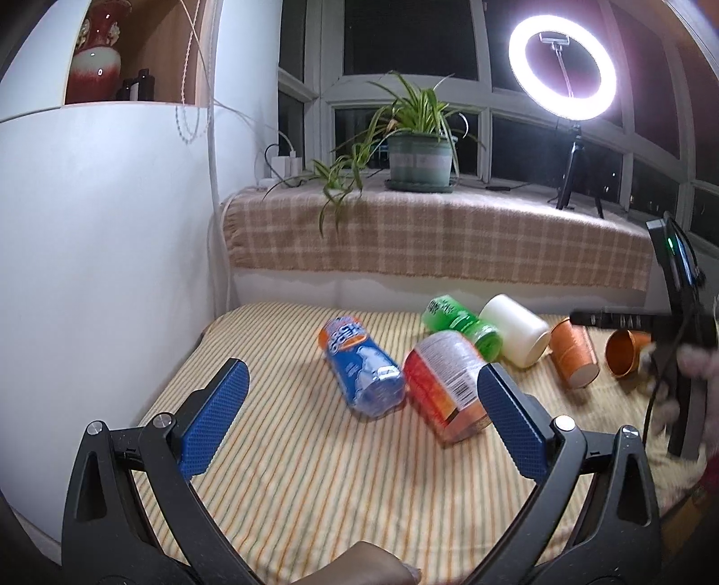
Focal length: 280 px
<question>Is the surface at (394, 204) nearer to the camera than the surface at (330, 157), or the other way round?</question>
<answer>the surface at (394, 204)</answer>
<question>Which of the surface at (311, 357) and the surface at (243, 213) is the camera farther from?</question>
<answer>the surface at (243, 213)</answer>
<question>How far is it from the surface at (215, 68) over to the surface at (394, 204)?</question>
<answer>0.441 m</answer>
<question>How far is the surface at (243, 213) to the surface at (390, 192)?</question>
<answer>0.269 m</answer>
